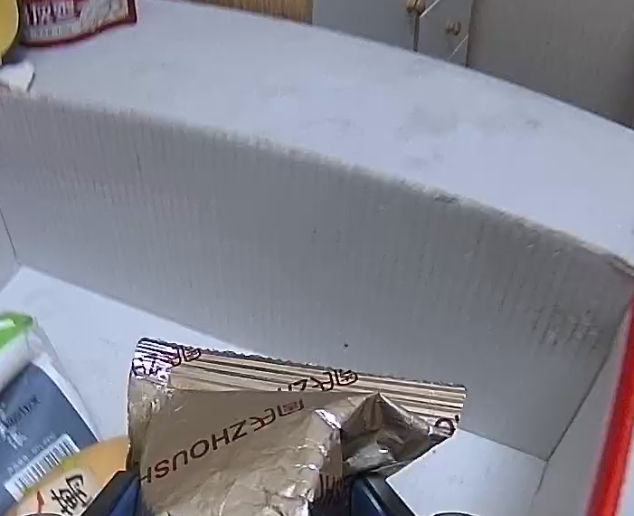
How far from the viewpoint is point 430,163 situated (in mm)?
392

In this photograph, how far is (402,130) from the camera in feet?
1.364

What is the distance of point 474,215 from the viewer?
201 millimetres

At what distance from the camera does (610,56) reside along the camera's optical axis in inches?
39.28

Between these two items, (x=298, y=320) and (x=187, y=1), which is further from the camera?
(x=187, y=1)

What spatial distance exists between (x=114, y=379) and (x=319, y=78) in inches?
10.52

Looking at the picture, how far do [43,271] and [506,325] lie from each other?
0.734 feet

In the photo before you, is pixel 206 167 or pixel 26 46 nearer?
pixel 206 167

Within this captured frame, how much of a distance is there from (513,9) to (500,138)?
0.734 m

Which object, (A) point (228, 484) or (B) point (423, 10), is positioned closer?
(A) point (228, 484)

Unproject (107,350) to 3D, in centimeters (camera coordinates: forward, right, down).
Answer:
(29.1, -9.4, 4.1)

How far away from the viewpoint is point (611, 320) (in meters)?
0.196

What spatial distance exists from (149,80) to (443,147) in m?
0.210

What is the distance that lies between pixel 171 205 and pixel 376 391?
144mm

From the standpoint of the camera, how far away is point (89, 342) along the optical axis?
0.961ft

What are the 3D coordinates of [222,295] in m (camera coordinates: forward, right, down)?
(0.275, -0.039, 0.015)

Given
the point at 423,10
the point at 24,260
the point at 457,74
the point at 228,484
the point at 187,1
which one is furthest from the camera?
the point at 423,10

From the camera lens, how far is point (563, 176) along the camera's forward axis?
38.9 cm

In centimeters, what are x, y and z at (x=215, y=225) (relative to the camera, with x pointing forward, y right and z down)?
(25.2, -3.8, -1.2)

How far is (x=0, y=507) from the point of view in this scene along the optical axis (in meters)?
0.208

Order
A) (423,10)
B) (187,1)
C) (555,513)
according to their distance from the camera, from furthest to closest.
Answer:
(423,10) → (187,1) → (555,513)

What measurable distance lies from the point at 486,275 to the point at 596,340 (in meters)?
0.042

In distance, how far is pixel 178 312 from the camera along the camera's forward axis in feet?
0.967
